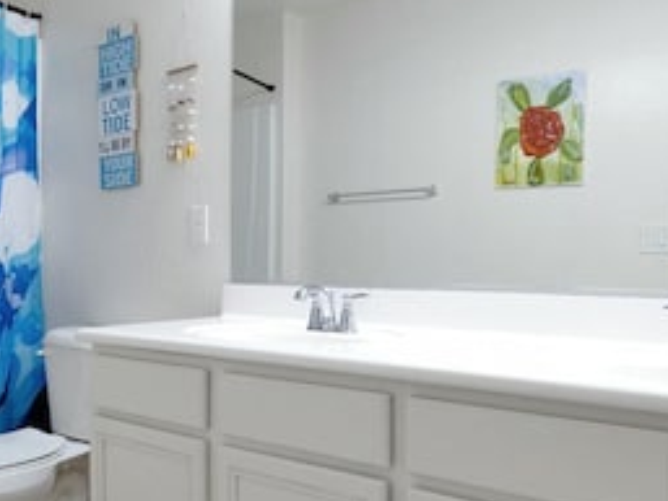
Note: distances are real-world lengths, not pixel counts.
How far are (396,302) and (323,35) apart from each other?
803 millimetres

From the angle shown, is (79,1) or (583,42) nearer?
(583,42)

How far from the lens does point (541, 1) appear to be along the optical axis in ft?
5.32

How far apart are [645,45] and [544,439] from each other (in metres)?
0.92

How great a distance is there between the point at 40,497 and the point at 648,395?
177 centimetres

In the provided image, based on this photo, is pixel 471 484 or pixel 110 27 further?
pixel 110 27

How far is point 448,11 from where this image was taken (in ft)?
5.78

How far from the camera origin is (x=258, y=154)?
6.97 feet

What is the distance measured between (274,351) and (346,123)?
826mm

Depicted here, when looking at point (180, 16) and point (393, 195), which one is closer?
point (393, 195)

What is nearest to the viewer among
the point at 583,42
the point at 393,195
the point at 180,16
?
the point at 583,42

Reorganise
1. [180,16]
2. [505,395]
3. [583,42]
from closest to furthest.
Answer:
1. [505,395]
2. [583,42]
3. [180,16]

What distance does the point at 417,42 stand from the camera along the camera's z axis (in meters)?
1.81

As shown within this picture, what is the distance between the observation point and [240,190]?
2.17 m

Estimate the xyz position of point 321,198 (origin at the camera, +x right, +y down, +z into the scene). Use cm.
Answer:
(-4, -16, 201)

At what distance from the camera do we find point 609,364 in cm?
127

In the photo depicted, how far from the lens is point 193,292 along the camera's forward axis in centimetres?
229

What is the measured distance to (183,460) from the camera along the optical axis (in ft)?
5.02

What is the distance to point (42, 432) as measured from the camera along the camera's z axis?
2.42m

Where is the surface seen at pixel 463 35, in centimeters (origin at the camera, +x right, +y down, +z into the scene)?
(33, -55, 174)

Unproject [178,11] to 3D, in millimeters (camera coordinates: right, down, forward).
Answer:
(-532, -814, 2287)

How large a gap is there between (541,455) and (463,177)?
2.78 feet

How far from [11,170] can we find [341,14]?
4.84 ft
